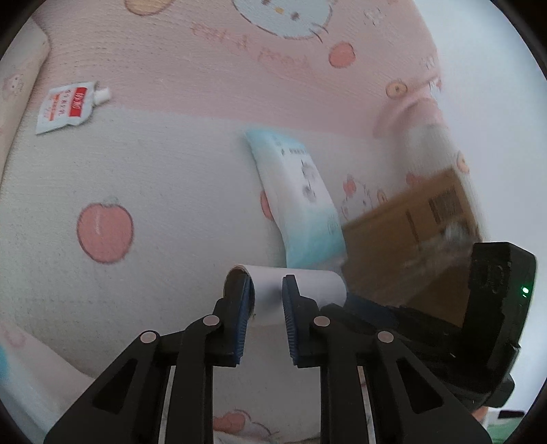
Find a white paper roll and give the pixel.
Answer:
(301,283)

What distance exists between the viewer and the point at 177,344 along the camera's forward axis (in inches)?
2.71

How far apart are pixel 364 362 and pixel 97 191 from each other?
0.755 ft

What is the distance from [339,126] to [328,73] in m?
0.13

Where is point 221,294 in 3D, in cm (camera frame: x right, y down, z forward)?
(-4.5, 6.0, 18.4)

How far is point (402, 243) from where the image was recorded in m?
0.20

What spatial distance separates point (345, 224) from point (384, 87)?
0.36m

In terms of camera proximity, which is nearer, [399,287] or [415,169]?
[399,287]

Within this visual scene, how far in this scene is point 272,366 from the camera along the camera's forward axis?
0.19m

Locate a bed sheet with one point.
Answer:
[153, 164]

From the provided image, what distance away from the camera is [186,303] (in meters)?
0.16

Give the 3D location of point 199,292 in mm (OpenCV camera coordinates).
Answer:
(-62, 56, 174)

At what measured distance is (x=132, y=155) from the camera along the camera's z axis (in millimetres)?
174

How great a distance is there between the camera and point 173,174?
0.639ft

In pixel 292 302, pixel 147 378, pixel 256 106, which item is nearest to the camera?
pixel 147 378

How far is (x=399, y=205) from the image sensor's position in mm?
207

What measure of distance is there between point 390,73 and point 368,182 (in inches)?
10.70

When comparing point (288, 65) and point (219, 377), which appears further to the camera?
point (288, 65)

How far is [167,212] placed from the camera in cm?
18.0
